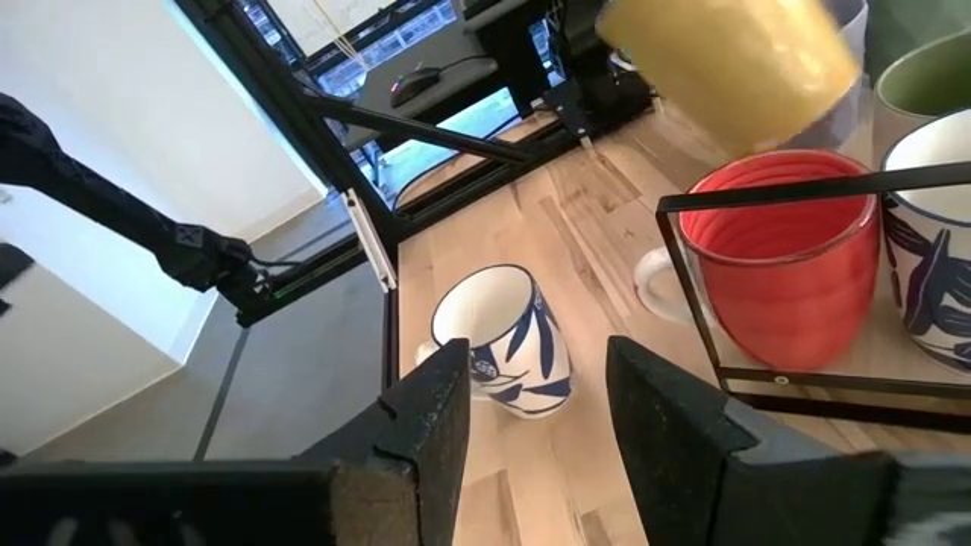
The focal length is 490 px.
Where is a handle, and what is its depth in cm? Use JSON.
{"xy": [656, 263], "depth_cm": 26.7}
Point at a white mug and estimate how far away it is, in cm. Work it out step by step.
Pixel: (493, 311)
Edges: (443, 298), (569, 376)
Size in the image = sqrt((569 - 443)**2 + (376 - 298)**2) = 148 px
Real size ~ 11.5 cm
Distance from the camera = focal length * real size / size in the image = 490 * 11.5 / 148 = 38.1 cm
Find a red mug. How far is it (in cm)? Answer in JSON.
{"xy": [783, 258], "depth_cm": 21.5}
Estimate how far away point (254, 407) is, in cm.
227.3
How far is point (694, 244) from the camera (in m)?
0.234
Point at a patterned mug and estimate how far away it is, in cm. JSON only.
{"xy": [926, 213], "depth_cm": 19.1}
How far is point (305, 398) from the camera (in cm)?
213.9
